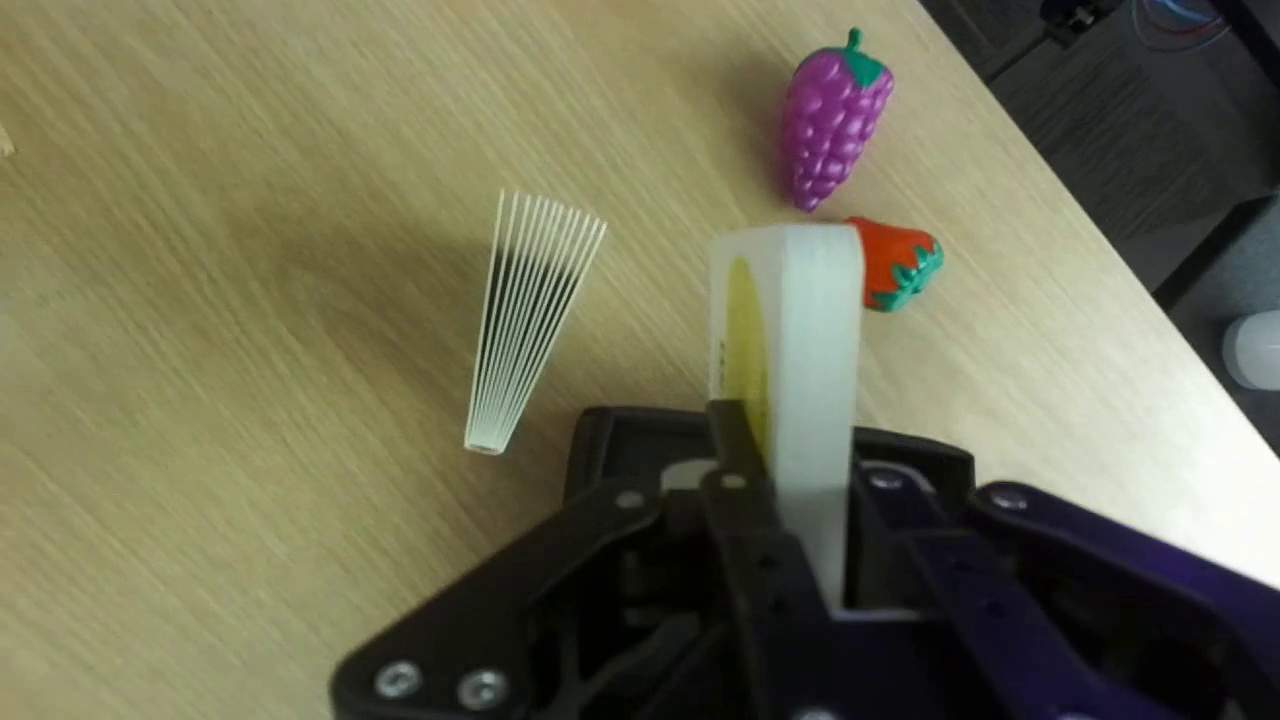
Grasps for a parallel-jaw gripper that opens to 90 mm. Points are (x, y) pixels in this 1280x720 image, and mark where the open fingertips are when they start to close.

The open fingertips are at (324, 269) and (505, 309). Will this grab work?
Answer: No

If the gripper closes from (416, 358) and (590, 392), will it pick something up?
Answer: Yes

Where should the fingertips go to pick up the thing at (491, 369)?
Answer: [[448, 337], [573, 371]]

